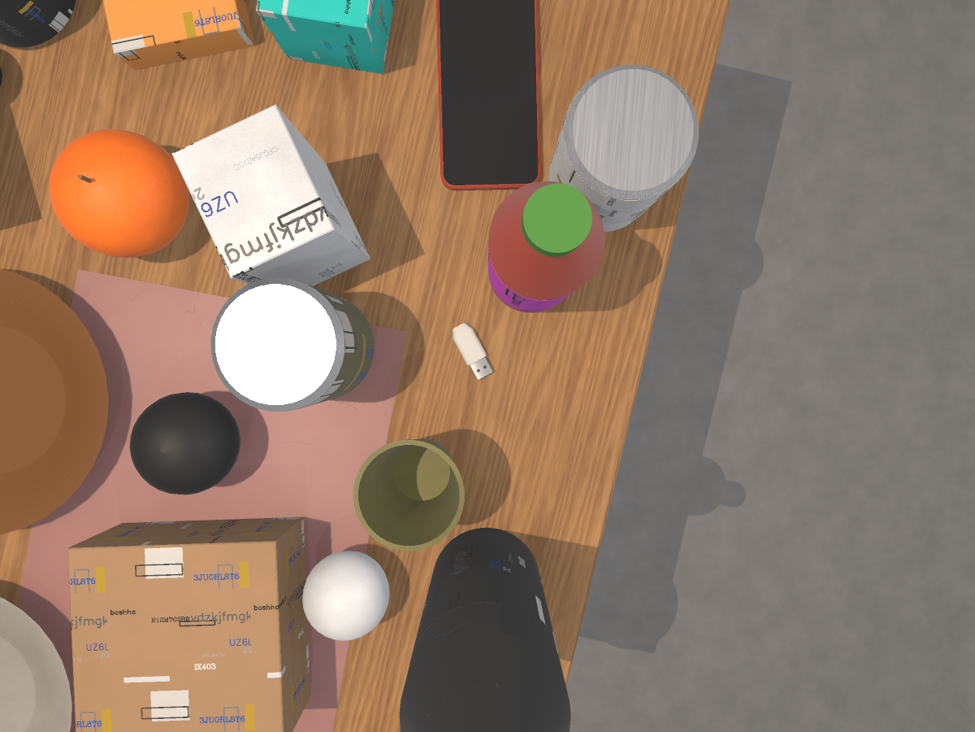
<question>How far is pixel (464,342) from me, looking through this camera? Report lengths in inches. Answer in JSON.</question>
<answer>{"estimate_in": 19.2}</answer>
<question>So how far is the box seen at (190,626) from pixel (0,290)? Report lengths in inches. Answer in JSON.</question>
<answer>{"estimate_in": 10.3}</answer>
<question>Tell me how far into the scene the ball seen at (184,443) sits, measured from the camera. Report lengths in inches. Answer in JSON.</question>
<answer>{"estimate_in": 17.0}</answer>
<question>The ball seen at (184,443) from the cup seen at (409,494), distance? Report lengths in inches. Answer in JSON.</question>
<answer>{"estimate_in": 5.9}</answer>
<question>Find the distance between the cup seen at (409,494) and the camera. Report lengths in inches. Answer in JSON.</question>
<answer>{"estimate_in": 19.4}</answer>
